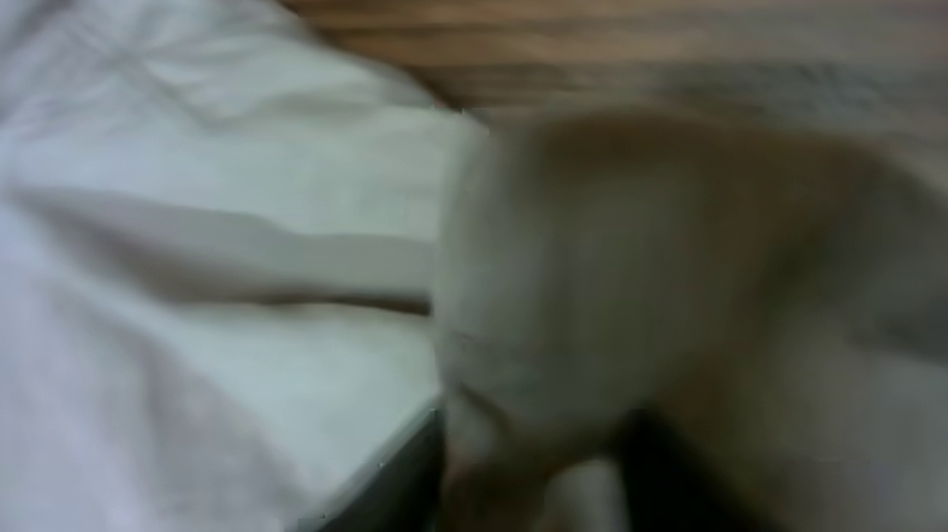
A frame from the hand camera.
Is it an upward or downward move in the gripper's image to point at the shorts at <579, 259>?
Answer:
Up.
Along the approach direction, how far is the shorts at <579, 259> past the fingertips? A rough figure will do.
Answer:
0.03 meters.
